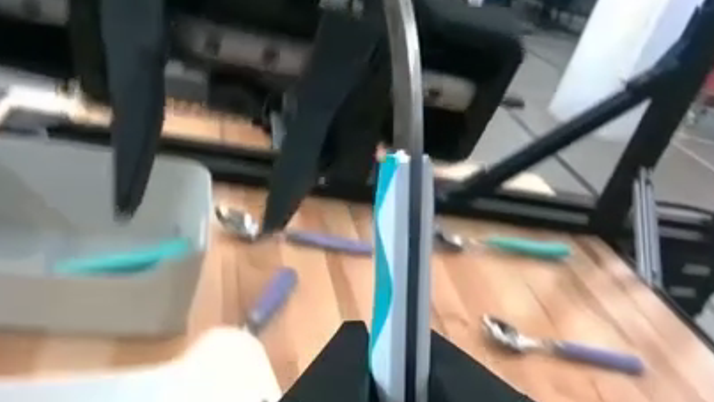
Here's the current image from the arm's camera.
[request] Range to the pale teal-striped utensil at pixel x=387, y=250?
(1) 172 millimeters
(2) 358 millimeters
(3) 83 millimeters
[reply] (3) 83 millimeters
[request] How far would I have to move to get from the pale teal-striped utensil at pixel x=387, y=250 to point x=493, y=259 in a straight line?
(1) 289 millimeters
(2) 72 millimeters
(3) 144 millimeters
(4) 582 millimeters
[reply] (4) 582 millimeters
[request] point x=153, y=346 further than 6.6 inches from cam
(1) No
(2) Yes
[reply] (2) Yes
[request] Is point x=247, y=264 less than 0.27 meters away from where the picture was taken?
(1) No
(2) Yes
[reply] (1) No
